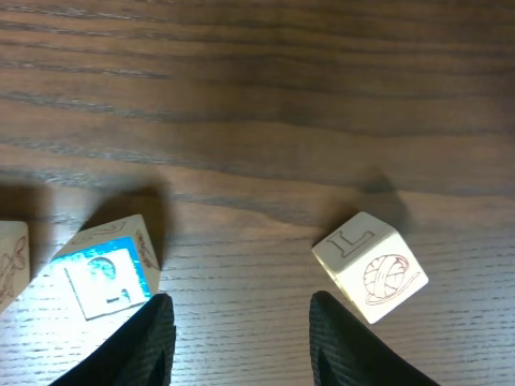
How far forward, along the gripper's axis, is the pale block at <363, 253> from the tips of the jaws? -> 0.043 metres
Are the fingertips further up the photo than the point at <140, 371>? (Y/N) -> Y
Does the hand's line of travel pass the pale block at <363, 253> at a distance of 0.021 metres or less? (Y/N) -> N
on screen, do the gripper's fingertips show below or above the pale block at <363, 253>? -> below
